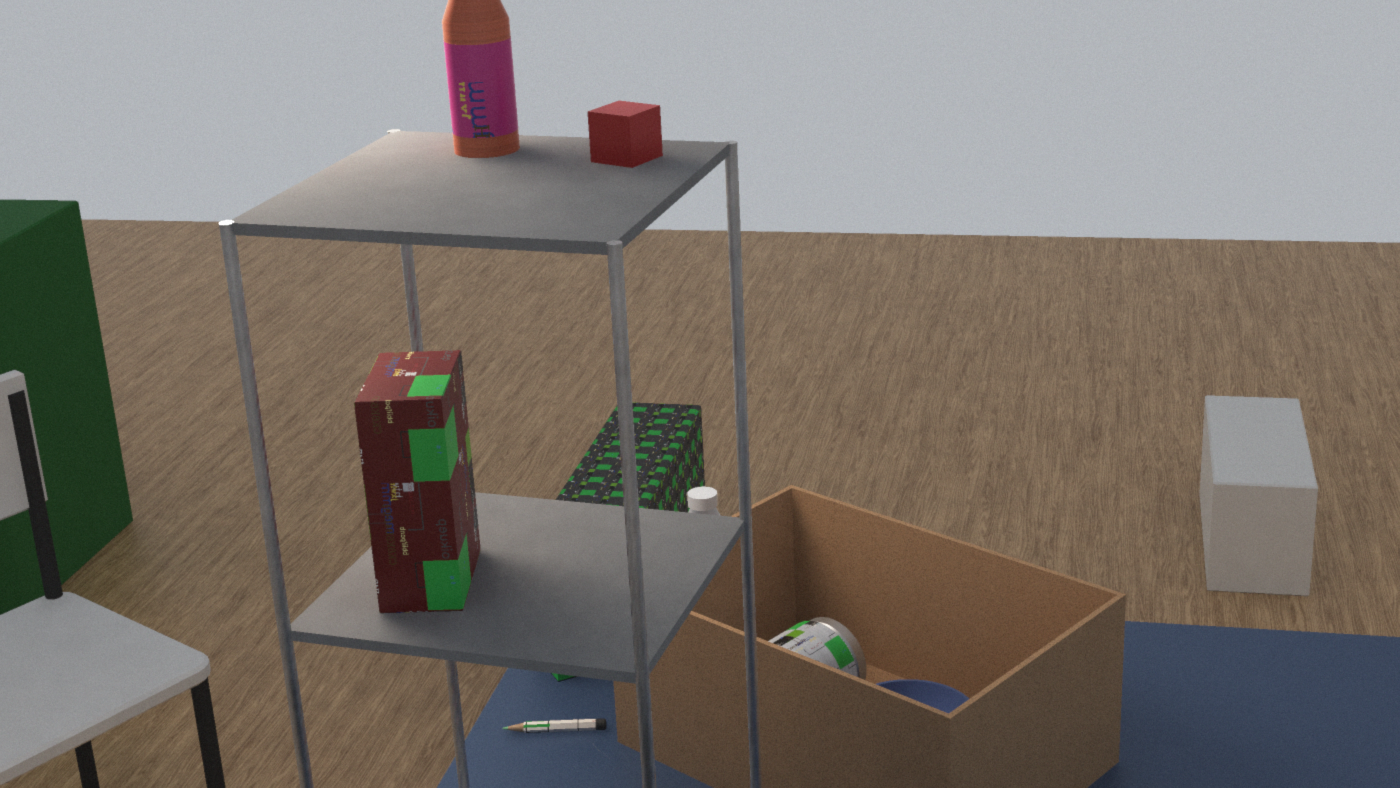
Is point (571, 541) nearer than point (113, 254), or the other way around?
point (571, 541)

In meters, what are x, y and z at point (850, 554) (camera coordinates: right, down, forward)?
(0.147, 0.157, 1.857)

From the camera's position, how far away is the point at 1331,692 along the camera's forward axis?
180.4 centimetres

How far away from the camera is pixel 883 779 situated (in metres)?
1.546

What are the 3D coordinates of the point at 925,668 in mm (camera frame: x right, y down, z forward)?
(218, 266, 1834)

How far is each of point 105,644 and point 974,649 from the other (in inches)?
65.92

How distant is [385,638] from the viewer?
1.340 meters

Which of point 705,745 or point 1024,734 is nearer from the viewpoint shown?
point 1024,734

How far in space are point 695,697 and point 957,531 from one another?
2613 millimetres

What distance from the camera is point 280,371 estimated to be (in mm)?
5374

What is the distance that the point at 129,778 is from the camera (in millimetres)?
3442

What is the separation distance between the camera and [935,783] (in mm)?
1507

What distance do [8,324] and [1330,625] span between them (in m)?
2.758

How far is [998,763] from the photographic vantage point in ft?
5.073

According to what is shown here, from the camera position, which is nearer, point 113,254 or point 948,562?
point 948,562

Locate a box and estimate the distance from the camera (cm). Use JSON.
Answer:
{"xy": [418, 481], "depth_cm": 133.5}

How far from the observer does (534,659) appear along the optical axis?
51.30 inches

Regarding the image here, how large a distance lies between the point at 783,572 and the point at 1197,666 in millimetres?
416
